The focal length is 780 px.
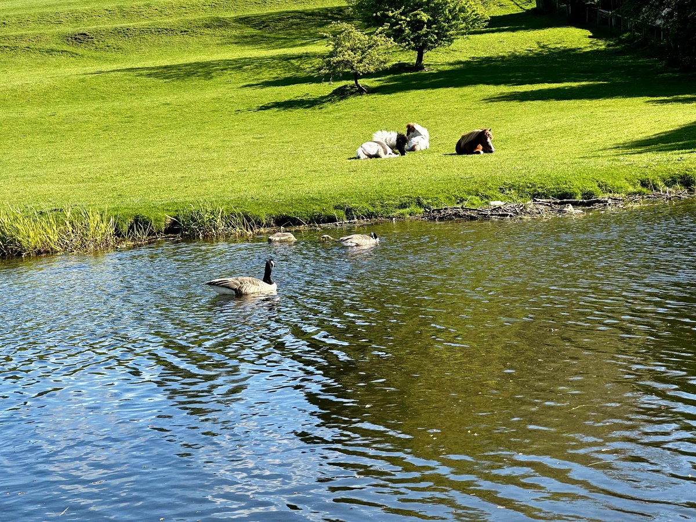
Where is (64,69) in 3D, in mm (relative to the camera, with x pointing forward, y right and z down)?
(73062, -26645, -17990)

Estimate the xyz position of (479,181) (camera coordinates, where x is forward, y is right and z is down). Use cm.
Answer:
(3038, 515, -311)

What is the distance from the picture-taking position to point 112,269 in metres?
23.1

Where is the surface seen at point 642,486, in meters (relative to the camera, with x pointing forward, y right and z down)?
(8.16, 3.09, 2.36)

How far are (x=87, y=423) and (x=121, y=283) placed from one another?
10.2 metres

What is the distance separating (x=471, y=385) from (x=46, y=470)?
5927mm

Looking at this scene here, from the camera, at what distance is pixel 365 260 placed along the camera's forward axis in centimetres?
2180

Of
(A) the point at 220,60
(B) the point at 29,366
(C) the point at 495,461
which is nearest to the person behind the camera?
(C) the point at 495,461

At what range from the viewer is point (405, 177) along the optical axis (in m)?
32.4

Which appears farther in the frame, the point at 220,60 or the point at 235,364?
the point at 220,60

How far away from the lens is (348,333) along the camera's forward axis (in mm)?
14961

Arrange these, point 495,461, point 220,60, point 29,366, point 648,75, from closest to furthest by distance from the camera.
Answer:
point 495,461, point 29,366, point 648,75, point 220,60

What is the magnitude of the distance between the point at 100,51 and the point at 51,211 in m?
54.1

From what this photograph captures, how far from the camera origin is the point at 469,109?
50344 millimetres

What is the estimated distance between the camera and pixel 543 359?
1249cm

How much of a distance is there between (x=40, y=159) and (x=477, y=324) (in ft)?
128

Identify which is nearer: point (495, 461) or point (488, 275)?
point (495, 461)

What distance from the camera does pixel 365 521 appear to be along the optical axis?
310 inches

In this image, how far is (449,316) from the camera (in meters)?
15.5

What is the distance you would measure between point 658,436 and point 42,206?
27.4 m

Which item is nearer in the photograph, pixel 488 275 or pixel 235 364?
pixel 235 364

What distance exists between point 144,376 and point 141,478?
13.5 feet

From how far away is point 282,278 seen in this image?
67.5 ft
